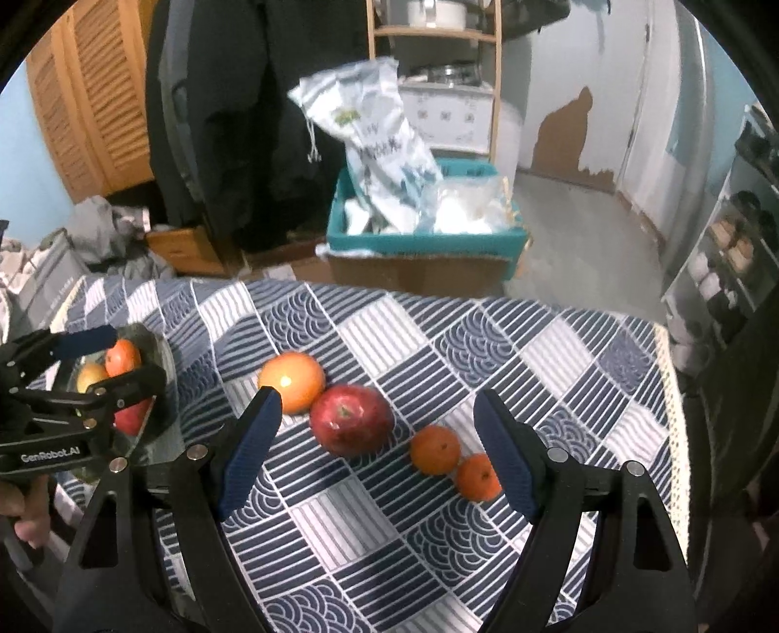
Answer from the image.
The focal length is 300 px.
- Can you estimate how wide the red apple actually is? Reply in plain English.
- 7.2 cm wide.
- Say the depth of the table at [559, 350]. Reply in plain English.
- Somewhere near 30.0 cm.
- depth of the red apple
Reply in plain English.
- 23.2 cm, roughly.
